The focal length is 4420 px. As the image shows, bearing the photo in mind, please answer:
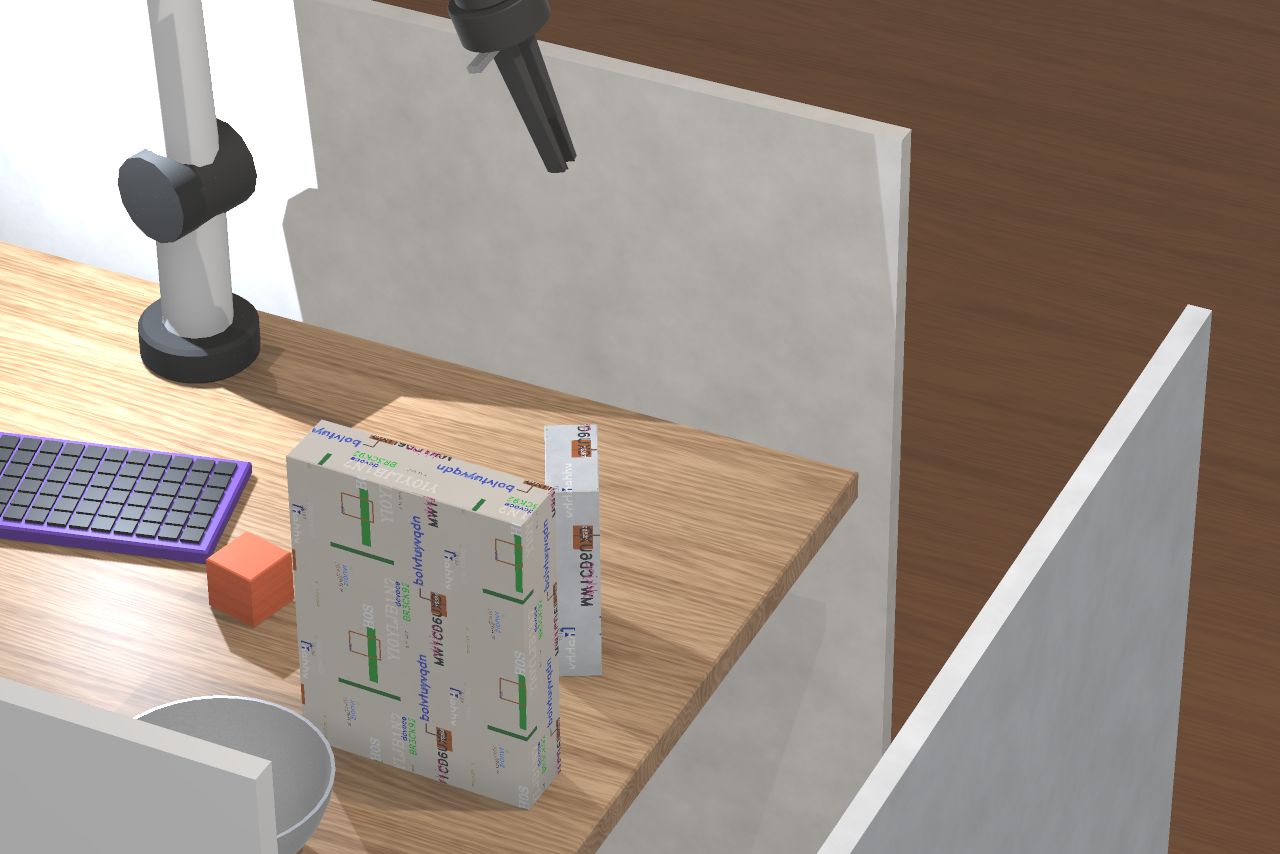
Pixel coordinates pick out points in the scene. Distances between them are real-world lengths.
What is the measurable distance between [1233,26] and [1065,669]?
257.3 centimetres

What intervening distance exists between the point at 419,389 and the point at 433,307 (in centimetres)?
10.7

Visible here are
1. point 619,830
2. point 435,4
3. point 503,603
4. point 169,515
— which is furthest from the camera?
point 435,4

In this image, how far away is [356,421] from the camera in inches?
148.49

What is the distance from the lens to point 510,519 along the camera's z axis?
10.506 feet

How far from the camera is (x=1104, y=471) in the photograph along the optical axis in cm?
329.9

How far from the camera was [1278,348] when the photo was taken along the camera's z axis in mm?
5161

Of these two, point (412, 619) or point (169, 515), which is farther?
point (169, 515)

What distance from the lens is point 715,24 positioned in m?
5.783

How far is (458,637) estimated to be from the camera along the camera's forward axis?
10.784 feet

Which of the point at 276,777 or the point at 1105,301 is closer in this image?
the point at 276,777

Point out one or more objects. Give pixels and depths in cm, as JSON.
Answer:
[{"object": "box", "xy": [576, 545], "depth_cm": 341.0}]

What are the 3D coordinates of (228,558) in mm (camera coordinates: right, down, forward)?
(-329, 105, 3534)

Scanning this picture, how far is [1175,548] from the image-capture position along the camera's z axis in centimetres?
355.7

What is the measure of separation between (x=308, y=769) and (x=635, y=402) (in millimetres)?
634

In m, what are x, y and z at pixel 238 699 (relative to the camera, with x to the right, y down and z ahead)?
(-0.304, 0.207, 3.350)

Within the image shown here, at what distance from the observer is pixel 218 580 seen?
3.537 meters

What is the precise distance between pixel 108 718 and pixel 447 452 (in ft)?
3.205
